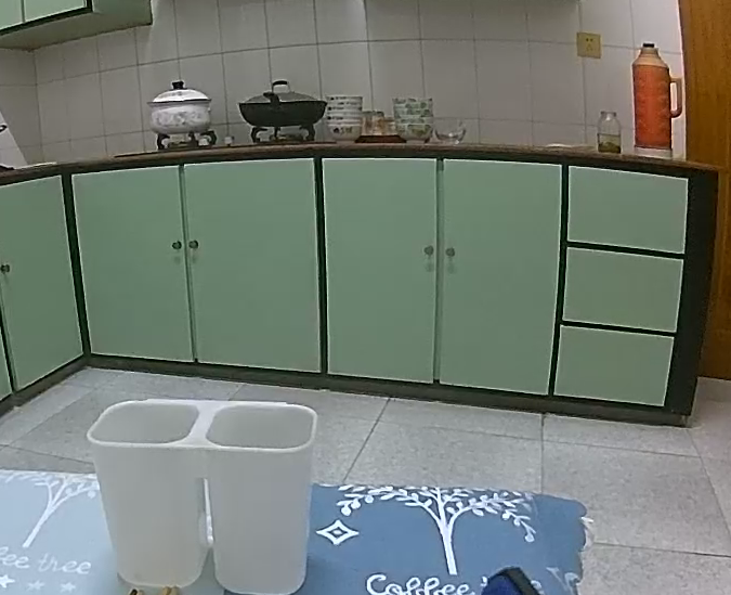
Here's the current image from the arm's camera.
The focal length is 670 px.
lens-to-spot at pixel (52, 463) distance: 1.6 m
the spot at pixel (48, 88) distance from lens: 2.7 m
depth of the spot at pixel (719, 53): 2.1 m
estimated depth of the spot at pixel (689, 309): 1.8 m
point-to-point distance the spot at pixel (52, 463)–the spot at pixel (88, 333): 0.8 m
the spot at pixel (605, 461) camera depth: 1.7 m
